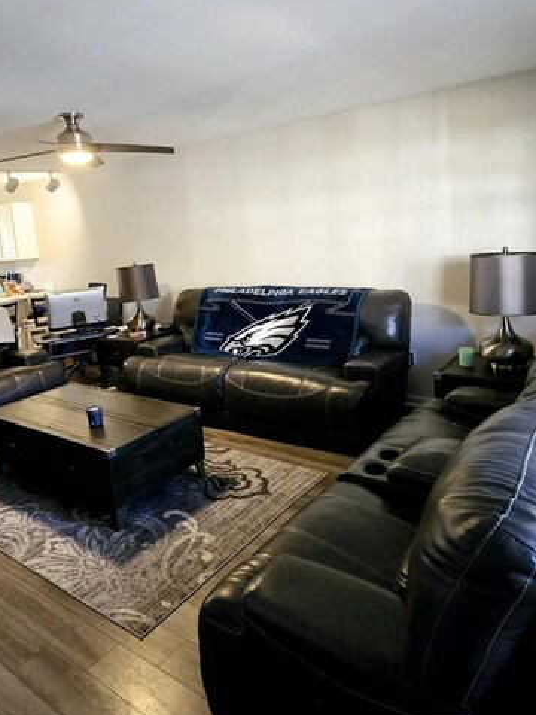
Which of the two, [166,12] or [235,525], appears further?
[235,525]

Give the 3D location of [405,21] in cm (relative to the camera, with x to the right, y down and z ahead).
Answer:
(63, -154, 211)

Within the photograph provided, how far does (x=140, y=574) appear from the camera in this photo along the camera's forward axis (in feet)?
7.75

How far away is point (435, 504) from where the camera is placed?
1189 millimetres

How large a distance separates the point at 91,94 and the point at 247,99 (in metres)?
1.03

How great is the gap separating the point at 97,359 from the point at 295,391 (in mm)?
2586

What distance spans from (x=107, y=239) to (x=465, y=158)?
4153mm

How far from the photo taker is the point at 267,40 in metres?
2.22

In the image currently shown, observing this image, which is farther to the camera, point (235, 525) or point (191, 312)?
point (191, 312)

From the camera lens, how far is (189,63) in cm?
245

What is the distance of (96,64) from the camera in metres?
2.36

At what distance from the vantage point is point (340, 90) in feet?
10.5

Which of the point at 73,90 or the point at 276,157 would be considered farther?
the point at 276,157

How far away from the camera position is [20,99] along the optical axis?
110 inches

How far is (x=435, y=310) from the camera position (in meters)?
3.89

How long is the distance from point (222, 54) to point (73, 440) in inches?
86.3

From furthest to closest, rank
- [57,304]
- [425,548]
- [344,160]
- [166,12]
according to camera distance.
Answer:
[57,304]
[344,160]
[166,12]
[425,548]

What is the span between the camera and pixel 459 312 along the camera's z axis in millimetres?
3781

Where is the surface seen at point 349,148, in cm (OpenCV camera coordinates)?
(66, -174, 389)

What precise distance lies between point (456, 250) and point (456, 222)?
21cm

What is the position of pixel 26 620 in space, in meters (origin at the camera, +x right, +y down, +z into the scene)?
(-0.99, 1.04, 2.14)

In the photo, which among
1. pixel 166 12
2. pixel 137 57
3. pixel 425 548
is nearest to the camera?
pixel 425 548

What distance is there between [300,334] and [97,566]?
7.47ft
